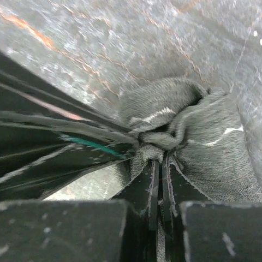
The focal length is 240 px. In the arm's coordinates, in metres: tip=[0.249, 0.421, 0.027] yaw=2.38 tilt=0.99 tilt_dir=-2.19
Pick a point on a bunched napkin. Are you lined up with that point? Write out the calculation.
Bunched napkin: at (218, 147)
Where the gripper would land if lowered straight down: (167, 157)
Gap right in the picture ≈ 0.035 m
Gap up in the picture ≈ 0.006 m
Picture right, in the arm's axes = (cos(yaw), sin(yaw)) = (cos(2.38), sin(2.38)) = (-0.724, 0.690)
Picture up, in the arm's axes = (-sin(yaw), cos(yaw)) = (-0.690, -0.724)
Move = gap right * picture right + gap up * picture up = 0.035 * (-0.724, 0.690) + 0.006 * (-0.690, -0.724) = (-0.029, 0.020) m
New position = tip + move = (0.249, 0.421) + (-0.029, 0.020) = (0.220, 0.441) m
Length of the move = sqrt((-0.029)^2 + 0.020^2) = 0.035 m
Lined up (within 0.02 m)? 0.035 >= 0.02, so no
